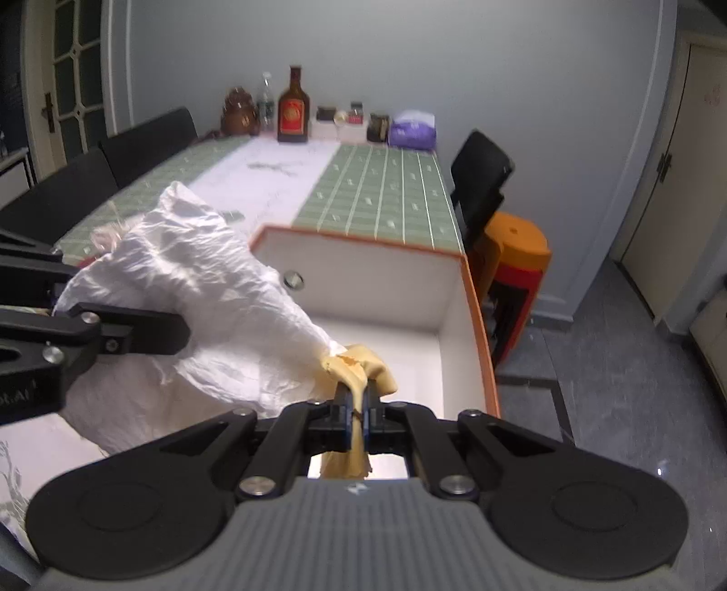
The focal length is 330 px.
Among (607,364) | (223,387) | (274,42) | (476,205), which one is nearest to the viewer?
(223,387)

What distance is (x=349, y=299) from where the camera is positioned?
0.39 meters

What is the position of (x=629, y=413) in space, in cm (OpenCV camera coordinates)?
(127.0, 49.9, 115.8)

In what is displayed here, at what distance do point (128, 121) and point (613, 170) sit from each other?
2016mm

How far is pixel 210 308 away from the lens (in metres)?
0.14

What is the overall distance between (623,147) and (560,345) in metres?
0.97

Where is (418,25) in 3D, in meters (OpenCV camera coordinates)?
(0.191, -0.893, 0.801)

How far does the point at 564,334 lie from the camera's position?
1513 mm

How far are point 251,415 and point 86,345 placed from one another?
2.35 inches

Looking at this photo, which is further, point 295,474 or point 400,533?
point 295,474

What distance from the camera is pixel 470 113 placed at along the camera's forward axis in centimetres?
97.8

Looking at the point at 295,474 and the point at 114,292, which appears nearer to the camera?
the point at 295,474

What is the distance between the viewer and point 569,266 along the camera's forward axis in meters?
1.31

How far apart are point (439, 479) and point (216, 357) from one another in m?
0.12

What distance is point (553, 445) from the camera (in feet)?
0.22

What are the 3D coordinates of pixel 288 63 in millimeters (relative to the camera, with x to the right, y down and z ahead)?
(-235, -817, 921)

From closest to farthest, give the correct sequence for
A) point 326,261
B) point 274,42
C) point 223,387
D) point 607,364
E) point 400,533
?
point 400,533, point 223,387, point 326,261, point 274,42, point 607,364

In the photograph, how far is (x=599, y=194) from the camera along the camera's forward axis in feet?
3.51

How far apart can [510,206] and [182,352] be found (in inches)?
51.35

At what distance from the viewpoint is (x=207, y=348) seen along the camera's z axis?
0.461 feet

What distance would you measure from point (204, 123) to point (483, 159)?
1.01m

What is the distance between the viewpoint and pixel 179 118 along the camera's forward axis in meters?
0.89

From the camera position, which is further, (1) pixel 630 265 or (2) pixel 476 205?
(1) pixel 630 265
